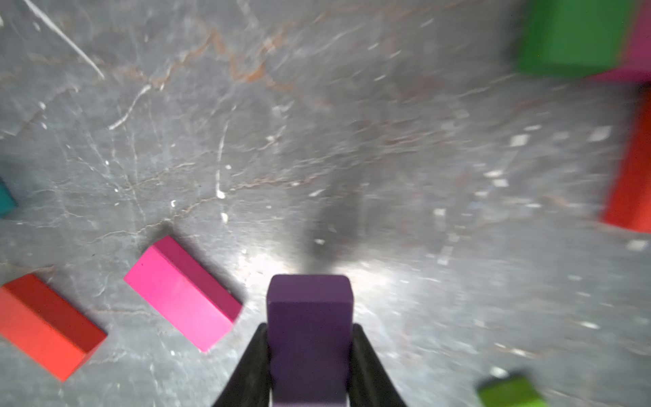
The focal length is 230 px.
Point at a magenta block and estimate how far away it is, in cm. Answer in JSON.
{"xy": [170, 280], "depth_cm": 12.2}
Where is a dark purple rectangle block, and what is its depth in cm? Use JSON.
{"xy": [308, 301], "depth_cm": 7.5}
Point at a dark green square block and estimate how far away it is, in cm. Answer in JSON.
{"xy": [514, 392], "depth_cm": 13.5}
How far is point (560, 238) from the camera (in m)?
0.121
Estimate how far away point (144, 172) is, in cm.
12.4
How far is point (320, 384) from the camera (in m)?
0.081
